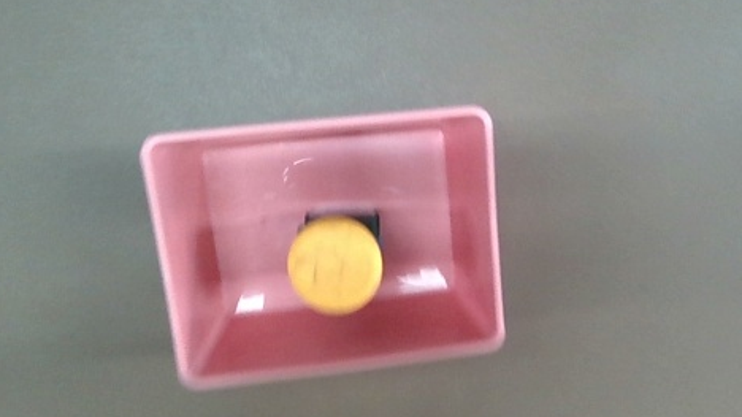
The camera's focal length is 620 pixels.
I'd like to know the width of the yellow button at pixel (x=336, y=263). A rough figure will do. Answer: 0.04m
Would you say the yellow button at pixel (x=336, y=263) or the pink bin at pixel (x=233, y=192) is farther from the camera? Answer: the pink bin
